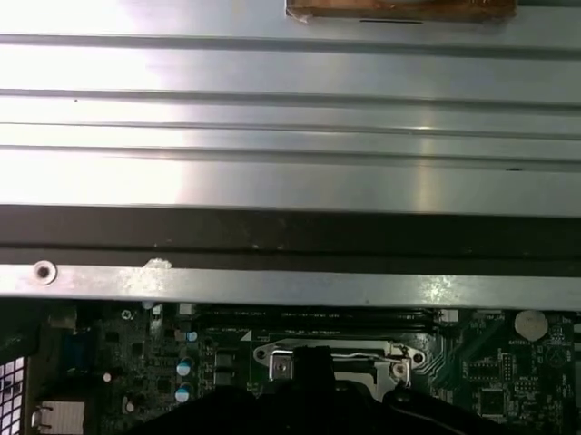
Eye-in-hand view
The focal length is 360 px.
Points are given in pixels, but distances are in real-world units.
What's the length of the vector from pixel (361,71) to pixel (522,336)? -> 198 mm
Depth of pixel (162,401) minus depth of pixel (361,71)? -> -33 mm
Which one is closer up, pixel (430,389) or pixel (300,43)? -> pixel (430,389)
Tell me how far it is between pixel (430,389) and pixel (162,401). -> 161 mm
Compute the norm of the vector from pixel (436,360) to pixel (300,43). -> 224 mm
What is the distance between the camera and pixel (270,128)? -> 247 mm
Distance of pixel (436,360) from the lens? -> 216 mm
